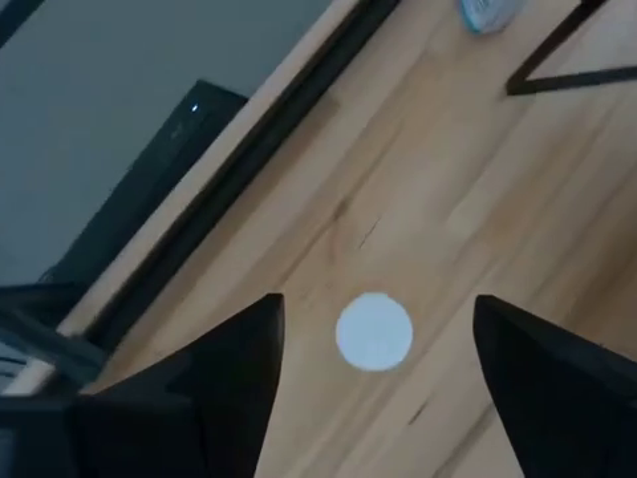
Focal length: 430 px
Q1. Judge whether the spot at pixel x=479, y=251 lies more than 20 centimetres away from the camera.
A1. Yes

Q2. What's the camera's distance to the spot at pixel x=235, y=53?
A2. 121 centimetres

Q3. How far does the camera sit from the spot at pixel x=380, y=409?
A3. 31 centimetres

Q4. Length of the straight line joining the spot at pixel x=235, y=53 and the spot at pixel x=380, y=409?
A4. 113 centimetres

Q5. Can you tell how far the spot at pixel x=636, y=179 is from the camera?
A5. 31 centimetres

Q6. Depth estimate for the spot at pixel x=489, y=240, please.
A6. 32 centimetres

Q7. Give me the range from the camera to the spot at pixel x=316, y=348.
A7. 31 centimetres

